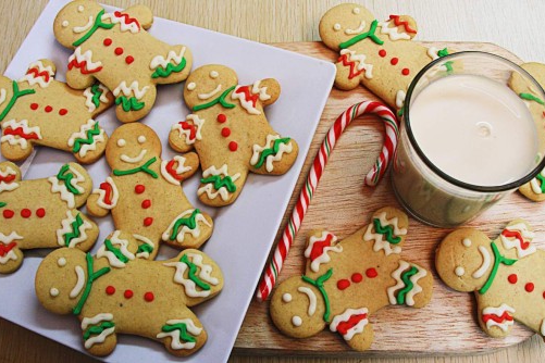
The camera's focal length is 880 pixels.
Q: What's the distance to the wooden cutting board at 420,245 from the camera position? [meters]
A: 0.506
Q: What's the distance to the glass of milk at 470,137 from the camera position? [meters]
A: 0.461
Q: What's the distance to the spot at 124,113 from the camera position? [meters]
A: 0.519
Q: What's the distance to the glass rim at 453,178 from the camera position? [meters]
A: 0.438
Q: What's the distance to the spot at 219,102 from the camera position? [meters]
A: 0.518
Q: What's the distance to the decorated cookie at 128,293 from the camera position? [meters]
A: 0.474
